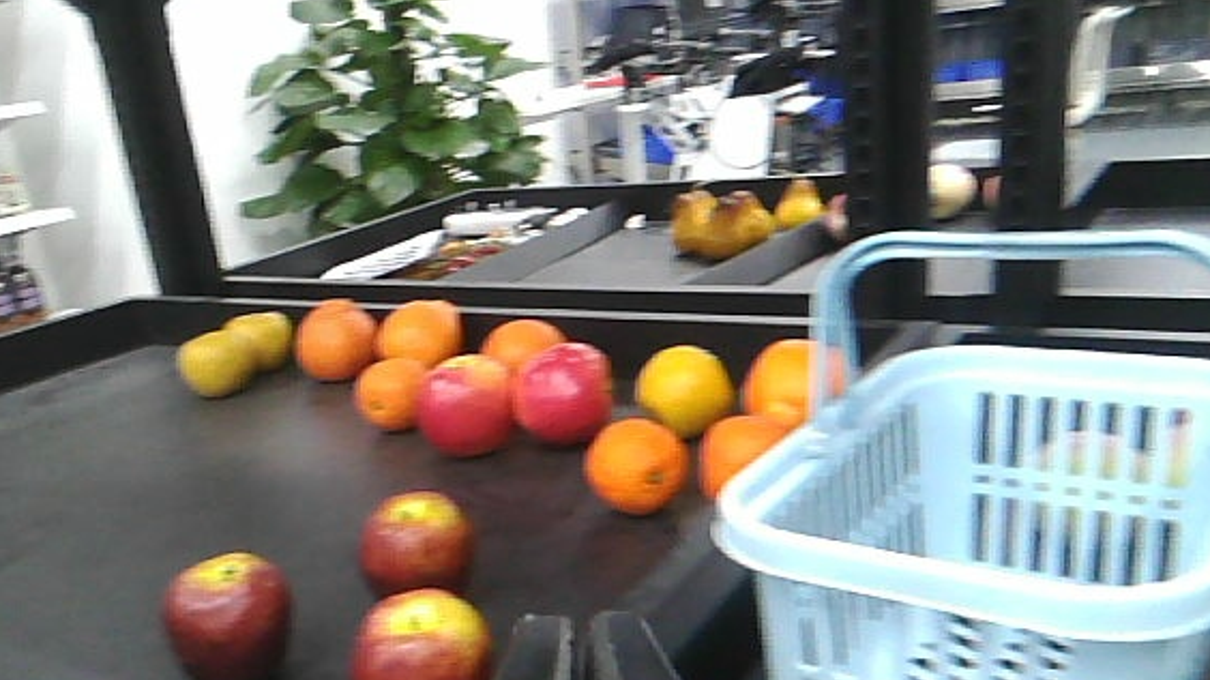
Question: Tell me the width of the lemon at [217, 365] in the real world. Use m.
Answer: Just about 0.089 m.

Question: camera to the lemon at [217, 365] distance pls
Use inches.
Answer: Roughly 50.1 in.

